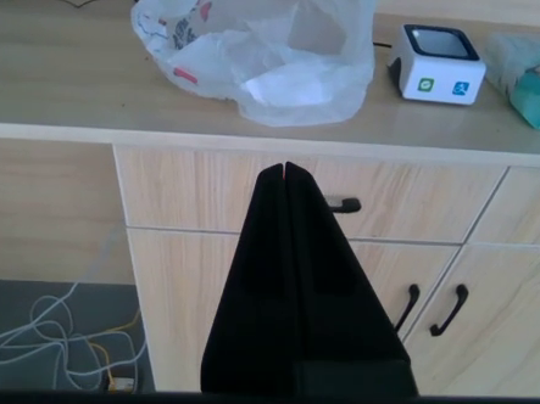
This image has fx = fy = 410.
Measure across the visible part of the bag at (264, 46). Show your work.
True size ≈ 24.6 cm
Endpoints: (145, 46), (372, 46)
Apparent size = 372 - 145 = 227 px
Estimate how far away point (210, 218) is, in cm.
50.4
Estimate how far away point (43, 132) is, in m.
0.41
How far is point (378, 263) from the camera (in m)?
0.56
